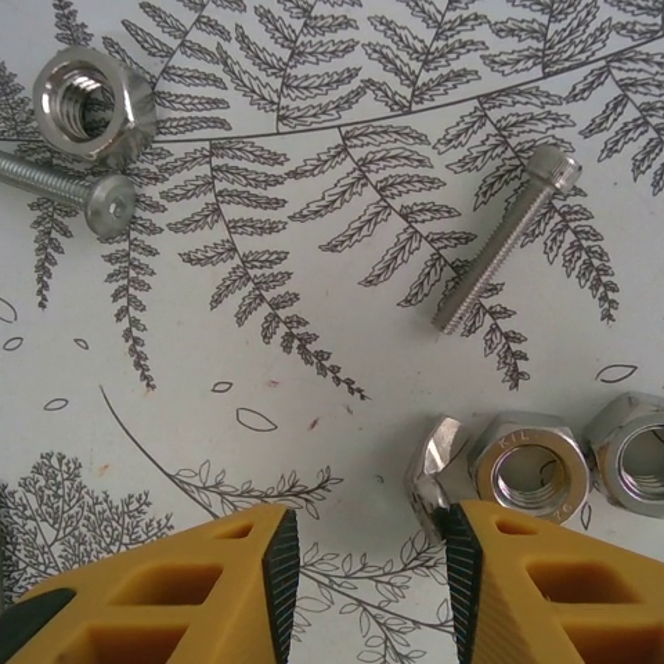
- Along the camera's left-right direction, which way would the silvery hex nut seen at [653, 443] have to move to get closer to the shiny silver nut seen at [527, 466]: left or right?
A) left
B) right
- A
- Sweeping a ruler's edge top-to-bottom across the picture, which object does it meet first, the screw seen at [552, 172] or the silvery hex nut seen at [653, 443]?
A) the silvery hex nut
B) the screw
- B
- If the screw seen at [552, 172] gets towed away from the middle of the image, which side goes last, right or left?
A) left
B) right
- A
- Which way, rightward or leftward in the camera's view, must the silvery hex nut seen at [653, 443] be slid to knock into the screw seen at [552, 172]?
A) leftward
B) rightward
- A
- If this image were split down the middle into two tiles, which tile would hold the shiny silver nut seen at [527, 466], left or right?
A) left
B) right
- B
